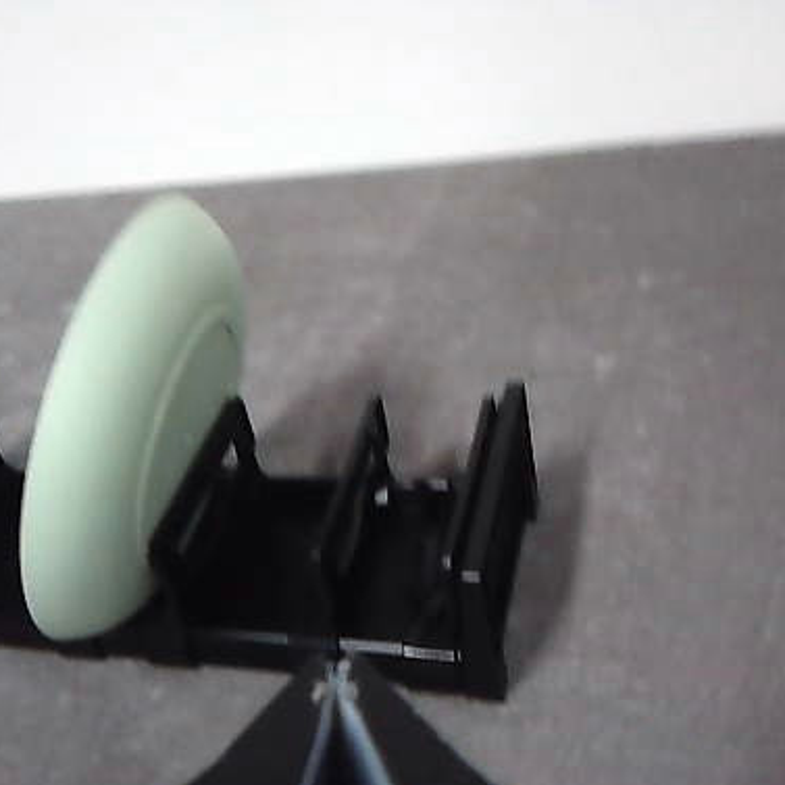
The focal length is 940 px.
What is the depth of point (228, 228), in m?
0.773
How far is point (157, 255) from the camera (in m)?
0.347
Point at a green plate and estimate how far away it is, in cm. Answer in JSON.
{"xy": [130, 479], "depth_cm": 35.5}
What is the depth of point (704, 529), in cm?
43.4
